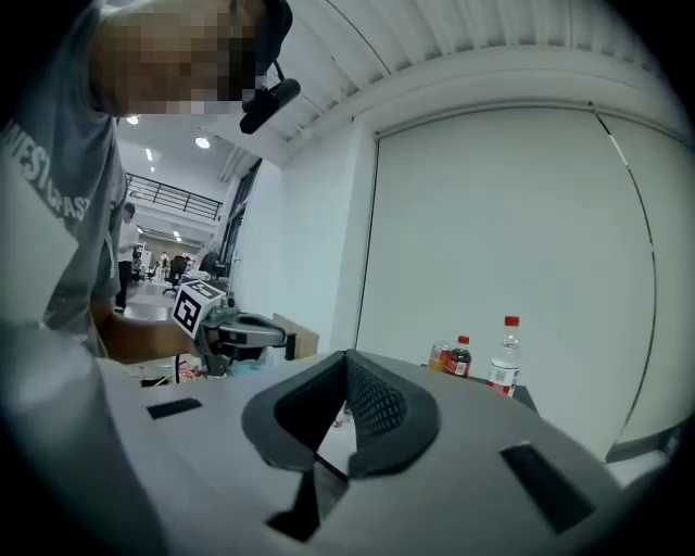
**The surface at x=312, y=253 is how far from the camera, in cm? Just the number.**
106.5

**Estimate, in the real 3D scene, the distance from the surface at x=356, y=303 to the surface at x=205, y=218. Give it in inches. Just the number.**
224.8

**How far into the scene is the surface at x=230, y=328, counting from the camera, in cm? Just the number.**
22.3

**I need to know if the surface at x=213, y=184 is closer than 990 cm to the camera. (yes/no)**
yes

